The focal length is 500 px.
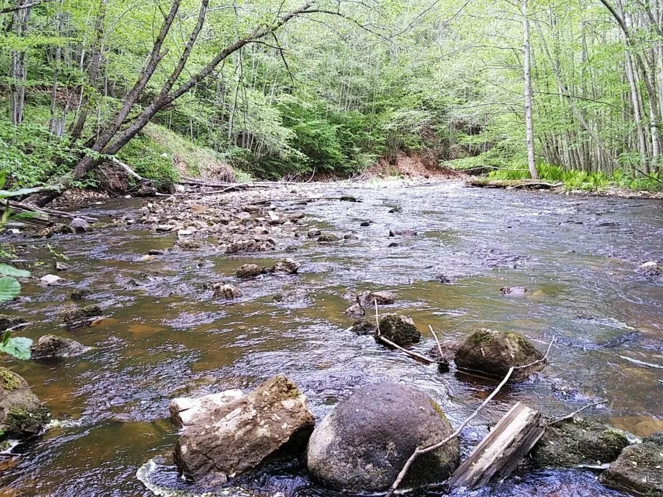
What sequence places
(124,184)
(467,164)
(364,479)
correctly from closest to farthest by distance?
(364,479), (124,184), (467,164)

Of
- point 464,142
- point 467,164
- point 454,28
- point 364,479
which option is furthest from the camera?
point 464,142

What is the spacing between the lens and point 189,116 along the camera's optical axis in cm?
1824

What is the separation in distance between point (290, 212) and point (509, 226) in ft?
17.3

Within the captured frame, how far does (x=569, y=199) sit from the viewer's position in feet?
48.2

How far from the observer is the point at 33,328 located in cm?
430

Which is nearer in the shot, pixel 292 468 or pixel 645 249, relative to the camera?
pixel 292 468

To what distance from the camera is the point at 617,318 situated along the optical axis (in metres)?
4.39

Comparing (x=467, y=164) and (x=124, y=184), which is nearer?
(x=124, y=184)

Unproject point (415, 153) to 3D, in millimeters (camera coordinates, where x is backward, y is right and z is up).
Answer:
(-39100, 6651, 7512)

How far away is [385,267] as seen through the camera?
658cm

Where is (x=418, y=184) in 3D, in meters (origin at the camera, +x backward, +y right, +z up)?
(-25.60, 4.50, 3.29)

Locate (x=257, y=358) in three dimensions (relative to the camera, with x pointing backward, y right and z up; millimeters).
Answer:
(-3697, -550, -818)

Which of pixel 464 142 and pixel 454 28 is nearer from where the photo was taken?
pixel 454 28

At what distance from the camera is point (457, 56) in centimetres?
2320

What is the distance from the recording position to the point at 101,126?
45.2ft

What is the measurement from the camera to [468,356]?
135 inches

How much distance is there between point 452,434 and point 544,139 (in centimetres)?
2446

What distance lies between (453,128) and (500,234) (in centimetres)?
3069

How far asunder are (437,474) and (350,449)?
0.43 meters

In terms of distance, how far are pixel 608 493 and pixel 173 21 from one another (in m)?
10.8

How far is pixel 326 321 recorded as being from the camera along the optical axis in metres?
4.49

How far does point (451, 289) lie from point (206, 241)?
4727 millimetres
